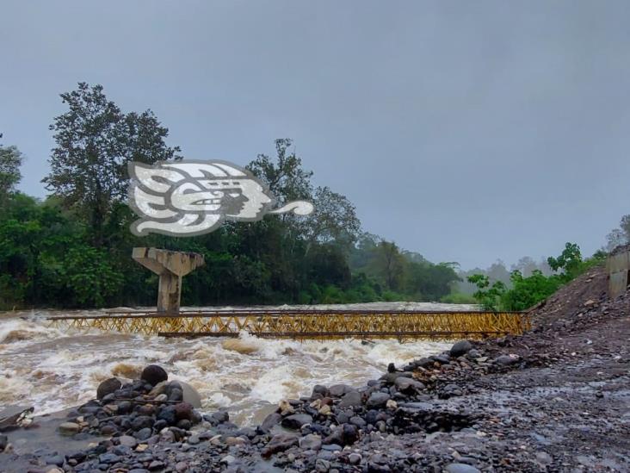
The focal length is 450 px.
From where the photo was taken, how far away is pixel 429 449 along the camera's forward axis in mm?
3285

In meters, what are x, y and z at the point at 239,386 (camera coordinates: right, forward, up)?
(-1.13, 6.85, -2.26)

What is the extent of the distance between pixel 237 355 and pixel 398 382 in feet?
17.4

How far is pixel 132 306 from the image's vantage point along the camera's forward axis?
2619 centimetres

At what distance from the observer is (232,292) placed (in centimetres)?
3123

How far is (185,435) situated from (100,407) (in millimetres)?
1358

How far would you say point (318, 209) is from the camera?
38812 mm

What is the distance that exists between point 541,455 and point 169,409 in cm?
355

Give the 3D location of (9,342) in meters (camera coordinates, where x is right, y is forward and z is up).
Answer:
(-7.58, 11.28, -2.63)

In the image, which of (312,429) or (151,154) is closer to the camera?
(312,429)

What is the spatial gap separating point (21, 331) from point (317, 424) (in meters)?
11.0

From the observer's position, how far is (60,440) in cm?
446

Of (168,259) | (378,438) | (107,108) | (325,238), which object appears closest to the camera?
(378,438)

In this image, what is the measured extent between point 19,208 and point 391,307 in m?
22.2

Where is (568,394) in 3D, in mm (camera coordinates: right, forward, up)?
(2504, 4488, -1556)

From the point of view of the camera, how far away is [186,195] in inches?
947

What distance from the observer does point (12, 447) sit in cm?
427

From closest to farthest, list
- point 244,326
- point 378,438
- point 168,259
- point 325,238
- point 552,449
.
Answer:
point 552,449
point 378,438
point 244,326
point 168,259
point 325,238

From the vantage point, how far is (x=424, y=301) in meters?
45.0

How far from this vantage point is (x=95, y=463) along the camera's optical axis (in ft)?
11.9

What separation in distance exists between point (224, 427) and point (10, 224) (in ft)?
70.9

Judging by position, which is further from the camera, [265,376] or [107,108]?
[107,108]

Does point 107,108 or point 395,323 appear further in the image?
point 107,108
